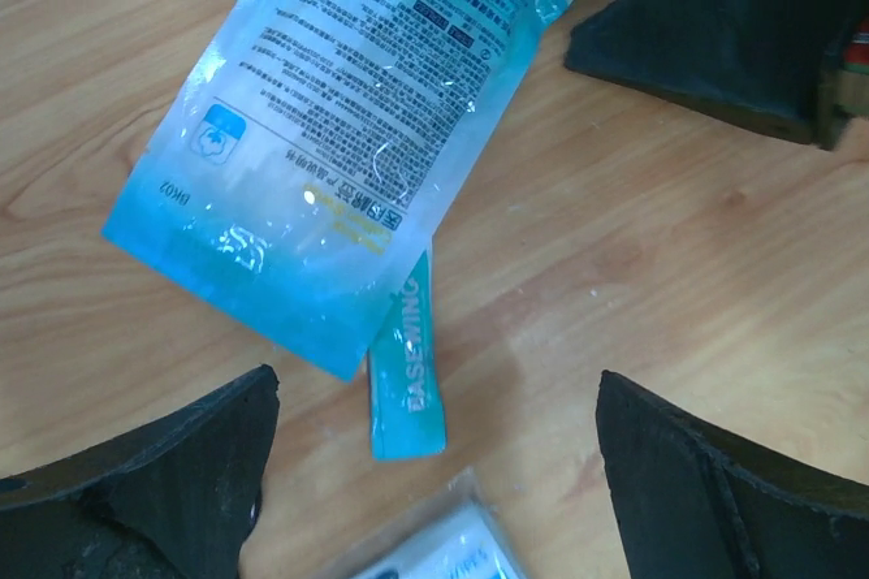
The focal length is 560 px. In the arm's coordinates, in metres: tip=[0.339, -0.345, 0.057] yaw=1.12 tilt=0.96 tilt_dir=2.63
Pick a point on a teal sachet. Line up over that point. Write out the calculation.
Teal sachet: pixel (407, 390)
Going straight down, the gripper lands at: (424, 378)
Offset right in the picture ≈ -0.005 m
Offset up in the picture ≈ -0.005 m
Picture right, in the arm's axes = (cos(yaw), sin(yaw)) = (cos(1.12), sin(1.12)) = (0.436, 0.900)
Picture up, in the arm's axes = (-sin(yaw), cos(yaw)) = (-0.900, 0.436)
Move = offset right × picture right + offset up × picture up = -0.005 × (0.436, 0.900) + (-0.005) × (-0.900, 0.436) = (0.002, -0.007) m
Target = tip + move = (0.339, -0.345) + (0.002, -0.007) = (0.341, -0.352) m
Length of the move = √(0.002² + (-0.007)²) = 0.007 m
Already lined up (within 0.02 m)? 0.007 < 0.02, so yes
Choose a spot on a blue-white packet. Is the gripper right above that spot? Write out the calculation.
Blue-white packet: pixel (320, 169)
Going straight down, the gripper lands at: (424, 378)
Offset right in the picture ≈ -0.035 m
Offset up in the picture ≈ 0.065 m
Picture right, in the arm's axes = (cos(yaw), sin(yaw)) = (cos(1.12), sin(1.12)) = (0.436, 0.900)
Picture up, in the arm's axes = (-sin(yaw), cos(yaw)) = (-0.900, 0.436)
Move = offset right × picture right + offset up × picture up = -0.035 × (0.436, 0.900) + 0.065 × (-0.900, 0.436) = (-0.074, -0.003) m
Target = tip + move = (0.339, -0.345) + (-0.074, -0.003) = (0.265, -0.348) m
Length of the move = √((-0.074)² + (-0.003)²) = 0.074 m
Lined up (within 0.02 m)? 0.074 ≥ 0.02, so no
